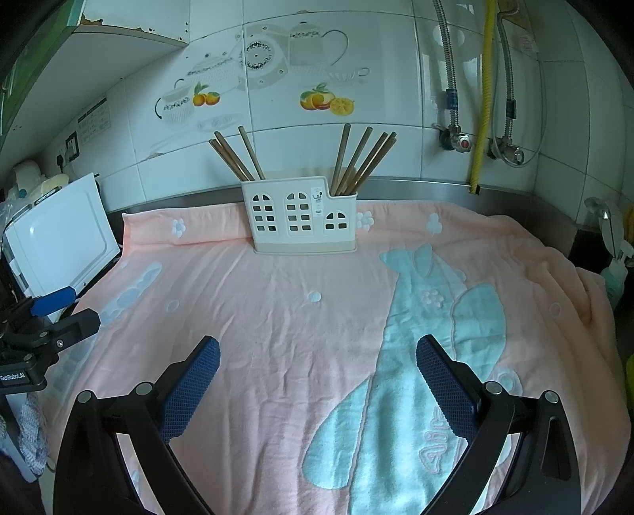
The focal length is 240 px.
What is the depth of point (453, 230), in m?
0.44
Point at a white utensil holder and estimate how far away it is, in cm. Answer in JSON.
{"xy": [293, 215], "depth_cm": 40.1}
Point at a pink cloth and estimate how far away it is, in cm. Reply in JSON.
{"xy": [293, 355], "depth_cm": 26.5}
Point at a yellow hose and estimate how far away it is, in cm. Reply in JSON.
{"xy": [478, 151], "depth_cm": 36.9}
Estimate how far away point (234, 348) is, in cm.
27.5
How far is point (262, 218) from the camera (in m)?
0.41
